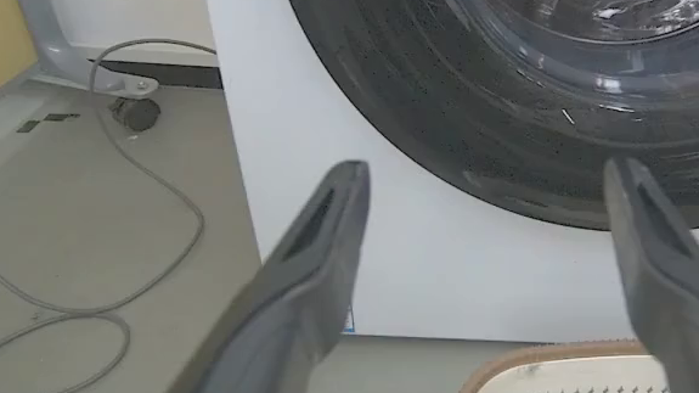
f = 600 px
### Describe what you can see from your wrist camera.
Two dark gripper fingers reach in from the bottom of the view towards a white front-loading washing machine with a dark-rimmed round door. A thin grey cable curls across the floor on the left, near a small dark wheel. At the bottom right is part of a pale object with a brown rim and rows of small bristles or spikes.

### Quick sanity check: the washing machine at pixel (456, 292) more than 46 cm out from the camera?
Yes

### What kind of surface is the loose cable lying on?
A plain greyish floor

### Depth-wise, the spot at pixel (90, 190) or the spot at pixel (467, 97): which comes first?
spot at pixel (467, 97)

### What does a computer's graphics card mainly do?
It renders images for the display

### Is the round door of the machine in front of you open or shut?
The round door looks shut.

